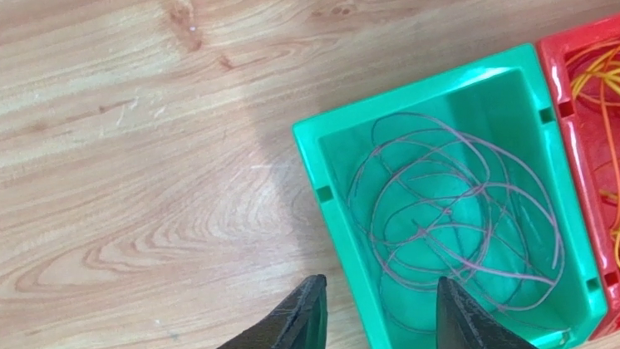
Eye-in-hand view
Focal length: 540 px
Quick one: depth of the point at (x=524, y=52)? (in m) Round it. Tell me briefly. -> The distance between the lens and the point at (x=524, y=52) is 0.25 meters.
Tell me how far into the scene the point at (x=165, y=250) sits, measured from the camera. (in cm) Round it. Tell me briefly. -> The z-distance from the camera to the point at (x=165, y=250) is 34 centimeters.
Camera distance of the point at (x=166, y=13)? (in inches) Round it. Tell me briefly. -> In camera coordinates, the point at (x=166, y=13) has a depth of 13 inches.
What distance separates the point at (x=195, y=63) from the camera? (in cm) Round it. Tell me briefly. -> The range from the camera to the point at (x=195, y=63) is 33 centimeters.
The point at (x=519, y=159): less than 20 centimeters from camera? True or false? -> false
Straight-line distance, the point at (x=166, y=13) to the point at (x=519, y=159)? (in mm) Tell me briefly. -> The point at (x=519, y=159) lies at a distance from the point at (x=166, y=13) of about 215 millimeters.
